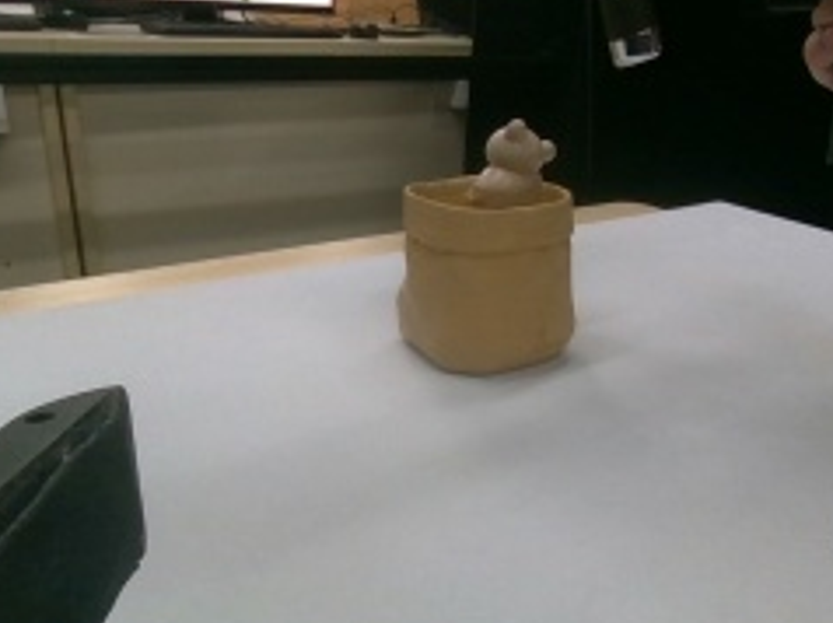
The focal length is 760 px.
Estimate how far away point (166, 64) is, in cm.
105.5
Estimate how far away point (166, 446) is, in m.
0.283
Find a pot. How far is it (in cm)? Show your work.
Position in the image: (484, 278)
Edges: (407, 274), (568, 274)
Size in the image = 568 - 407 = 161 px
Actual size ≈ 7.3 cm
Depth = focal length · actual size / size in the image = 760 · 7.3 / 161 = 34.5 cm
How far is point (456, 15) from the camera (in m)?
1.845
